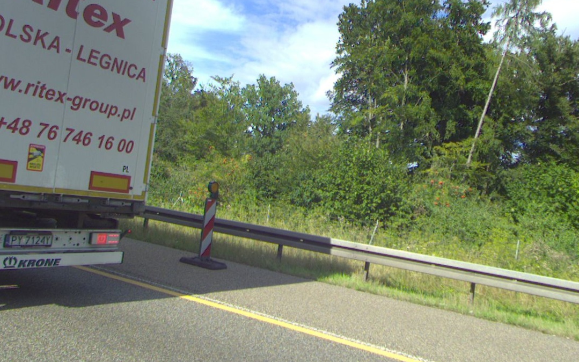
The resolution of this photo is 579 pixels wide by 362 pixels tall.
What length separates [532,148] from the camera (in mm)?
59656

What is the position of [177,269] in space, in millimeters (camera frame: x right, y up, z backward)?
(-1873, -1432, -8856)

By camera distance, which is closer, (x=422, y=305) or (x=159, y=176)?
(x=159, y=176)

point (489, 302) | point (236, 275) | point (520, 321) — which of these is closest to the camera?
point (520, 321)

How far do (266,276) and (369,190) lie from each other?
9.25m

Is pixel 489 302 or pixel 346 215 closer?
pixel 489 302

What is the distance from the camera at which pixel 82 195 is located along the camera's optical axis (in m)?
5.49

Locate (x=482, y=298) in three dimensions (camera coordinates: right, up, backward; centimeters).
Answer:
(372, -219, -1012)

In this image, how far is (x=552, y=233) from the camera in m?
15.7

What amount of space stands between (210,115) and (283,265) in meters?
38.0

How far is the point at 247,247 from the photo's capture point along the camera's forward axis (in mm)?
11338

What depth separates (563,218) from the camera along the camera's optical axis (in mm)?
16831

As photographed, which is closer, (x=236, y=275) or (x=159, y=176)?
(x=159, y=176)

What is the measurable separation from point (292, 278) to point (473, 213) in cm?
1450

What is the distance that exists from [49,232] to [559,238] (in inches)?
571

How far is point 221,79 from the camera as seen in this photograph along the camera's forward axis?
155 feet

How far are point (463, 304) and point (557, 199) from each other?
11083mm

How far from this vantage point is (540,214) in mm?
17525

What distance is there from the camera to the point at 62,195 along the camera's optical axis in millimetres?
5286

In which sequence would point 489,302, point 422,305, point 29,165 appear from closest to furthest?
point 29,165 → point 422,305 → point 489,302

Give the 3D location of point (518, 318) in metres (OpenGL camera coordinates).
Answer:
(3.51, -2.03, -8.03)

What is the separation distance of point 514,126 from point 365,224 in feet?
139

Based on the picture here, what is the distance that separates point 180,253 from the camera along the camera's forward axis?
35.5ft
